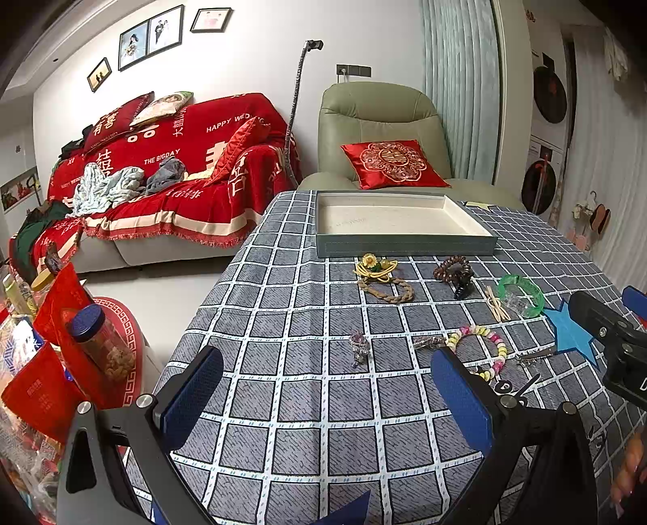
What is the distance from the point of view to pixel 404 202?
507 millimetres

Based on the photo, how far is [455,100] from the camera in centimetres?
109.7

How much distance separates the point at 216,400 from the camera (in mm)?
173

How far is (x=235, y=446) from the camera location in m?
0.14

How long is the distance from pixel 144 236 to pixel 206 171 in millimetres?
586

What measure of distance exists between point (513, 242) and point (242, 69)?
1973 millimetres

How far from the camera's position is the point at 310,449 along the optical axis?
5.65 inches

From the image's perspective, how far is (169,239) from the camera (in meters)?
1.03

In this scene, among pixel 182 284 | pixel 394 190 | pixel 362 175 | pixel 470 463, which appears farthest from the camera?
pixel 182 284

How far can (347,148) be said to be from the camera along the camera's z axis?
114.5 cm

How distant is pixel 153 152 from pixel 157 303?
106.1 centimetres

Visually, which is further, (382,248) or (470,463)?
(382,248)

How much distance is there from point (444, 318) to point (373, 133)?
4.172ft

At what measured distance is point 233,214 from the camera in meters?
0.95

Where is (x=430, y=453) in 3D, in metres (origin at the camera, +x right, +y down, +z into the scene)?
(0.074, 0.125, 0.132)

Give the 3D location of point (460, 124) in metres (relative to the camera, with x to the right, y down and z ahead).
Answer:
(0.802, -0.909, 1.126)

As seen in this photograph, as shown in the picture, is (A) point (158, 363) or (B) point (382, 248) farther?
(A) point (158, 363)
